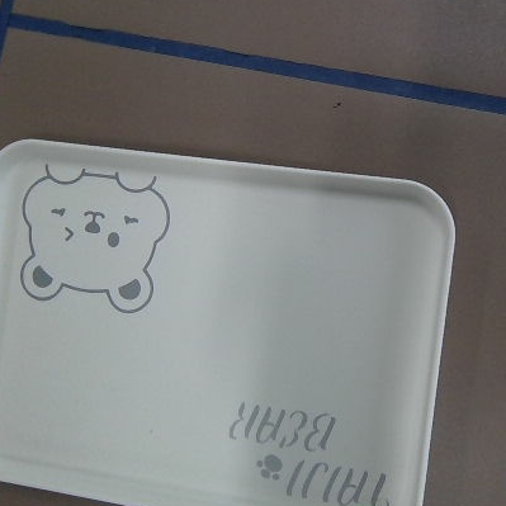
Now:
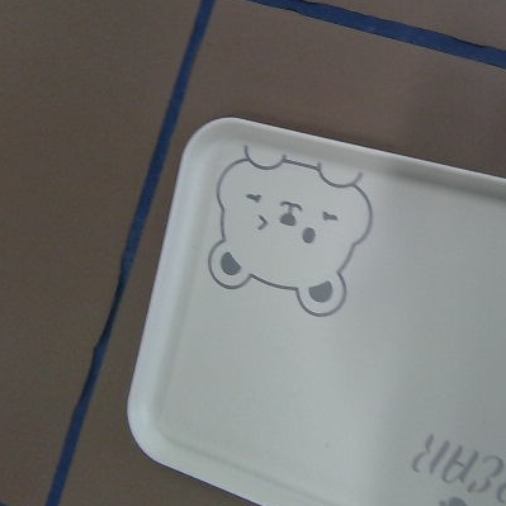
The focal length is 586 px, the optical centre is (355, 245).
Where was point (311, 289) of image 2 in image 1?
[120, 289]
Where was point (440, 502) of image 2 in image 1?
[257, 462]
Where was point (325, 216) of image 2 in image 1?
[127, 220]
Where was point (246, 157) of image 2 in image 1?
[47, 175]
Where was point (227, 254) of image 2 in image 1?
[38, 268]
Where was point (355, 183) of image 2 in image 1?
[151, 186]
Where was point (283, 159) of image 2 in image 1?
[82, 172]
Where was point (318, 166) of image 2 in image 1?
[116, 175]
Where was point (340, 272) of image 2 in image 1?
[146, 269]
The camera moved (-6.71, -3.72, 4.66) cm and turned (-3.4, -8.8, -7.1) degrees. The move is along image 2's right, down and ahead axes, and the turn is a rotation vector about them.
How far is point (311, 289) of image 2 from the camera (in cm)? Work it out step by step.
Match in image 1: (120, 289)
Lens distortion: small
Corrected for the turn = (120, 289) rotated by (3.4, 8.8, 7.1) degrees = (218, 230)
Disparity in x = 218 − 311 = -93 px
Pixels from centre = 218 − 355 = -137 px
Depth = (focal length × move right − pixels from centre × move ahead) ÷ disparity = (586 × (-6.71) − (-137) × 4.66) ÷ (-93) = (-3932.06 − (-638.42)) ÷ (-93) = -3293.64 ÷ (-93) = 35.4 cm
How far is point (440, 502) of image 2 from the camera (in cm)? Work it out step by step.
Match in image 1: (257, 462)
Lens distortion: small
Corrected for the turn = (257, 462) rotated by (3.4, 8.8, 7.1) degrees = (326, 412)
Disparity in x = 326 − 440 = -114 px
Pixels from centre = 326 − 355 = -29 px
Depth = (focal length × move right − pixels from centre × move ahead) ÷ disparity = (586 × (-6.71) − (-29) × 4.66) ÷ (-114) = (-3932.06 − (-135.14)) ÷ (-114) = -3796.92 ÷ (-114) = 33.3 cm
